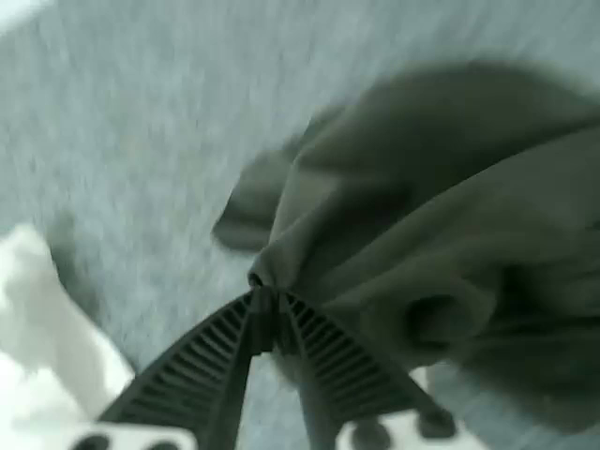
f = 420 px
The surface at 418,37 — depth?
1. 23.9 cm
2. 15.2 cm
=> 1. 23.9 cm
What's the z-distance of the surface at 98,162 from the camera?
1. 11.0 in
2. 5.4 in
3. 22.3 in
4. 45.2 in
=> 1. 11.0 in
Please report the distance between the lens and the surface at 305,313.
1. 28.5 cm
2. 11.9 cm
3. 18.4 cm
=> 2. 11.9 cm
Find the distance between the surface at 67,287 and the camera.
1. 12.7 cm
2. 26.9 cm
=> 2. 26.9 cm
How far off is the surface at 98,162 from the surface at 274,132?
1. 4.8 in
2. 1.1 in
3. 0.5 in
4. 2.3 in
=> 1. 4.8 in
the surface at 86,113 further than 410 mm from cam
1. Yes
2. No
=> 2. No
